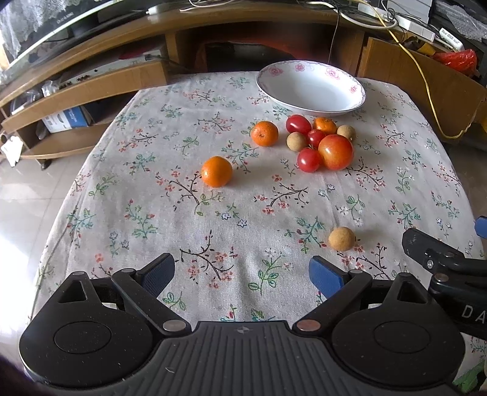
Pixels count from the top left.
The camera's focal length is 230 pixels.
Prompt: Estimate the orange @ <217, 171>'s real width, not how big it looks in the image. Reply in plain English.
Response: Approximately 3 cm.

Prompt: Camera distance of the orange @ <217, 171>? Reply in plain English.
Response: 24 cm, roughly.

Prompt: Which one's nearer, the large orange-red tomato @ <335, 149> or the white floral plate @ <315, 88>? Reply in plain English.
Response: The nearer one is the large orange-red tomato.

